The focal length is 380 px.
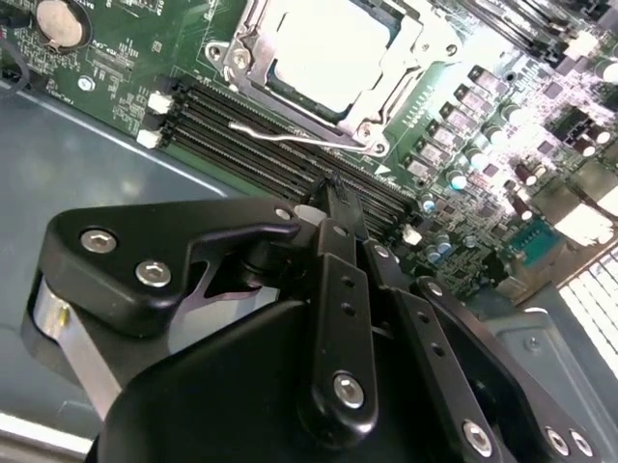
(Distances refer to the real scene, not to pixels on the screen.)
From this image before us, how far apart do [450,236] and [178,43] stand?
0.601 feet

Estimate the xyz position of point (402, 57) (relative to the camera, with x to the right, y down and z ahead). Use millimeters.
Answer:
(43, -77, 172)

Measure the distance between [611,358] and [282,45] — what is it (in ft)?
0.659

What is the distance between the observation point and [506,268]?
0.728ft

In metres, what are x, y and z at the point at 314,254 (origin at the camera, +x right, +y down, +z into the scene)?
(0.002, 0.007, 0.109)

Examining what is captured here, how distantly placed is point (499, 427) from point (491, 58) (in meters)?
0.158

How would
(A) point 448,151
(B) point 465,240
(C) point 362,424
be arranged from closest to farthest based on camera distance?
(C) point 362,424, (A) point 448,151, (B) point 465,240

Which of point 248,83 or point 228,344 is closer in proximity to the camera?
point 228,344

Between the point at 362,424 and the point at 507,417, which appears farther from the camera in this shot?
the point at 507,417

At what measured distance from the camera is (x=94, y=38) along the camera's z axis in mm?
181

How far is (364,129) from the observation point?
19.3 cm

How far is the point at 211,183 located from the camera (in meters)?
0.216

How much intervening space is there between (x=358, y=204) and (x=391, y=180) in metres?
0.066

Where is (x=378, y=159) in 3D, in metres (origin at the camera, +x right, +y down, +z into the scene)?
(0.038, -0.037, 0.208)

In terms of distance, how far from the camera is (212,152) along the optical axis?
0.682 ft

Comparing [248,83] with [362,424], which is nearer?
[362,424]

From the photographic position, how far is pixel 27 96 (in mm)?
190

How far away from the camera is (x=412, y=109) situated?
0.191m

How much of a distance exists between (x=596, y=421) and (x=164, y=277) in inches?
7.03

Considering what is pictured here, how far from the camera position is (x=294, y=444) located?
60mm

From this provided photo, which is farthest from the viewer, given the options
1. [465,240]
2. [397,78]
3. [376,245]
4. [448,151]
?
[465,240]

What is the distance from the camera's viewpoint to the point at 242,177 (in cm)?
21.6
